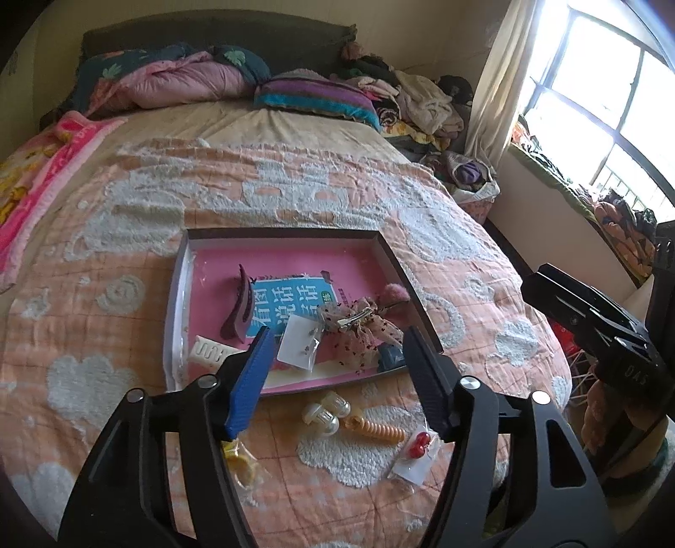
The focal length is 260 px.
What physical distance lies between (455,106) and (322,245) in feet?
6.300

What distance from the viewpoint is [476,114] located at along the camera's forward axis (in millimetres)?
1423

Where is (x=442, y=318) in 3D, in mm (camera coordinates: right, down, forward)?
(162, 75, 371)

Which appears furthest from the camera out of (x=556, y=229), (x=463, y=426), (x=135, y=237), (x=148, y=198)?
(x=556, y=229)

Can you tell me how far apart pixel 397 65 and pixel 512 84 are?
0.985 metres

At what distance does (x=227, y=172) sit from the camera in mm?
485

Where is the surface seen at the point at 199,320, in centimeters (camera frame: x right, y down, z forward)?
(-15.9, 6.0, 26.8)

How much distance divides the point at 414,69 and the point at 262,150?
6.582ft

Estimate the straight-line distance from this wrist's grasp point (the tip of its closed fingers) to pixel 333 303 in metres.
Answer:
0.181

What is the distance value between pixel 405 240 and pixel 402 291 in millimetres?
183

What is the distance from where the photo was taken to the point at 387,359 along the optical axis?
0.915 feet

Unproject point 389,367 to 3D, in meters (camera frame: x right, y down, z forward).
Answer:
(0.059, 0.112, 0.275)

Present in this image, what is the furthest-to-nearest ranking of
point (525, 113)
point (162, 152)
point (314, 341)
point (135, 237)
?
1. point (525, 113)
2. point (162, 152)
3. point (135, 237)
4. point (314, 341)

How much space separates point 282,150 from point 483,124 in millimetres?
1617

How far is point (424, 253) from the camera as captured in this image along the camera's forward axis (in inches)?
18.78

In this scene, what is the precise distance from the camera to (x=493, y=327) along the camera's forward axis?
15.35 inches

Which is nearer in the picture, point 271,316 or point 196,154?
point 271,316

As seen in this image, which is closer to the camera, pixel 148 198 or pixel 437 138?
pixel 148 198

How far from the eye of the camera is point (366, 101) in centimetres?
108.9

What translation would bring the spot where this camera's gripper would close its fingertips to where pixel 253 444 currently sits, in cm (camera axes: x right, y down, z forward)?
(-7.9, 13.2, 6.5)

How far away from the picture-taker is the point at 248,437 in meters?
0.199

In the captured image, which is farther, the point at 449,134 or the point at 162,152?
the point at 449,134

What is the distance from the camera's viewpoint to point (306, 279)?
0.352m

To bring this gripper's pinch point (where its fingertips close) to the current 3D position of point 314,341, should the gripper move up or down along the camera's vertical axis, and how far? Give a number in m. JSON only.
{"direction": "down", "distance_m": 0.046}

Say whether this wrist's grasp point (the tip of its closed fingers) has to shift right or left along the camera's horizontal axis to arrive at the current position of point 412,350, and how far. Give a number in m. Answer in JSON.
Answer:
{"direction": "right", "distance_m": 0.033}

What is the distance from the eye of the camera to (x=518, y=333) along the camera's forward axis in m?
0.404

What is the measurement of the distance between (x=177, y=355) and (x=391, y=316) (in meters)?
0.270
